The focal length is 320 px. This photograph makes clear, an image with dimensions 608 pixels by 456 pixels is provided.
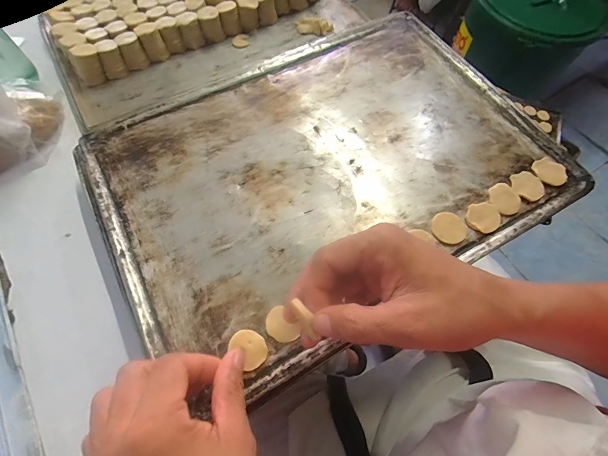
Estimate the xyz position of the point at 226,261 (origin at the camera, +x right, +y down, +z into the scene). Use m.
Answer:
(-0.072, 0.031, 0.295)

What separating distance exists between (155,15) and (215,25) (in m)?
0.089

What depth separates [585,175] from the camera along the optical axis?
32.9 centimetres

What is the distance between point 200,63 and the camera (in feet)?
1.638

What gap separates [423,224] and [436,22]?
1.869m

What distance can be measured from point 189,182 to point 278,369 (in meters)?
0.205

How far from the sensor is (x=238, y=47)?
1.685ft

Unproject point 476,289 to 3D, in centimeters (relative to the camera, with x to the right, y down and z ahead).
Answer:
(10.4, 3.7, 19.0)

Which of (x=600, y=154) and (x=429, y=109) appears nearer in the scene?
(x=429, y=109)

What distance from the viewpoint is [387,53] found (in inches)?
16.39

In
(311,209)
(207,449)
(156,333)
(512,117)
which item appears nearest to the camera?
(207,449)

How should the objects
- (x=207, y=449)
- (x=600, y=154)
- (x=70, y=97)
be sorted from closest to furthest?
(x=207, y=449)
(x=70, y=97)
(x=600, y=154)

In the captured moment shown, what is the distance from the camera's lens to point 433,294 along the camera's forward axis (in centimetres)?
18.5

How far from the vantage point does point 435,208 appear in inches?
12.34

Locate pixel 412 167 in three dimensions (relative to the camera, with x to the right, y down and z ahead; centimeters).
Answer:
(11.3, -6.2, 33.3)

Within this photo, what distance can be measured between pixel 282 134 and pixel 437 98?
0.187 metres

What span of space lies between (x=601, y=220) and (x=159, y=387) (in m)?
1.827

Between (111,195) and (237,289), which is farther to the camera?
(111,195)

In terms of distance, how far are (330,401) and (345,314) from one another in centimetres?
31.0

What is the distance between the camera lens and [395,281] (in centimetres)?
19.9

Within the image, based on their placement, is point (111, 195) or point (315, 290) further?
point (111, 195)

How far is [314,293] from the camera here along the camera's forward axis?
21.7cm

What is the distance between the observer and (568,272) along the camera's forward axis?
1259 mm
